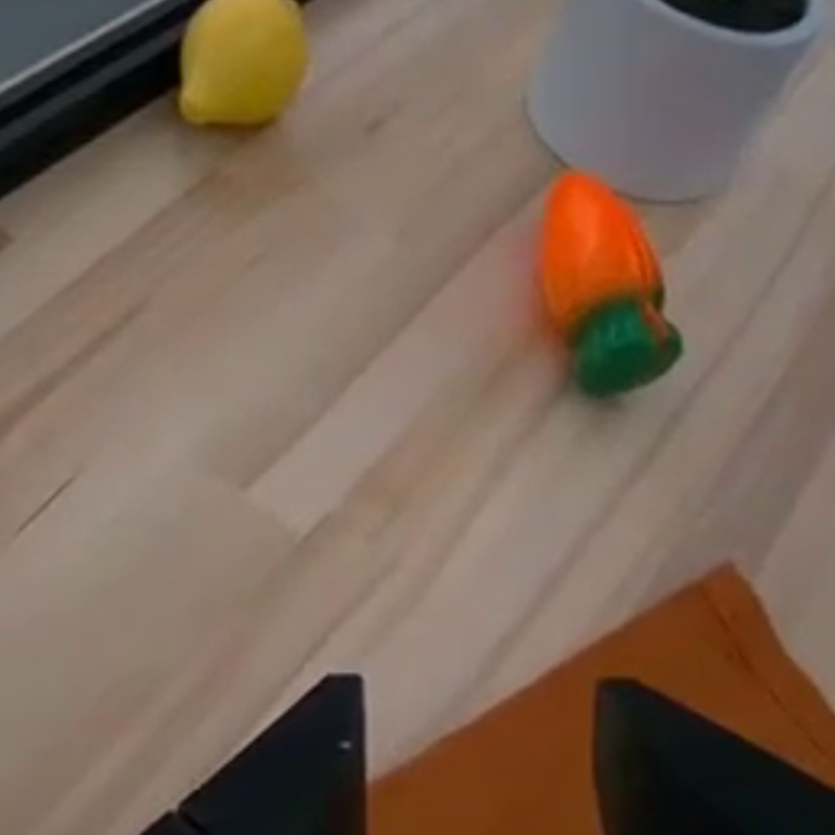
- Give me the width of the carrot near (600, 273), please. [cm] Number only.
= 3.7
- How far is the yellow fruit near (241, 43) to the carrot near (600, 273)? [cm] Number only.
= 15.1
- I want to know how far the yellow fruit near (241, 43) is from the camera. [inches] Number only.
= 14.5
